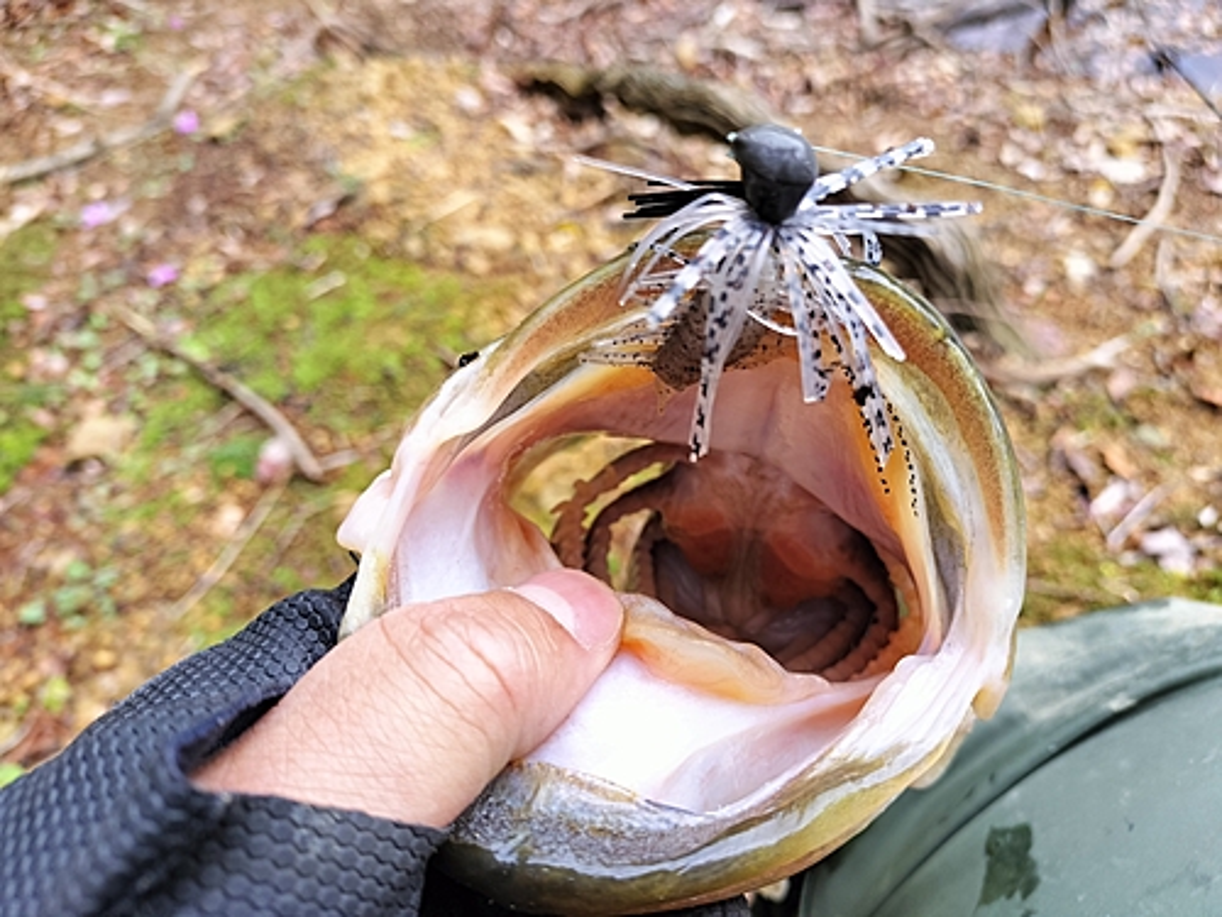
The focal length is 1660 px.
What's the depth to the bare stick at <230, 390>?
(1) 1015 mm
(2) 1784 mm
(3) 577 mm
1
Which is more close to camera, the point at <678, 717> or the point at <292, 482>?
(1) the point at <678, 717>
(2) the point at <292, 482>
1
The point at <1191, 397> is how far from the bare stick at <230, 390>?
(1) 296 mm
(2) 576 mm
(3) 153 mm
(4) 1119 mm
2
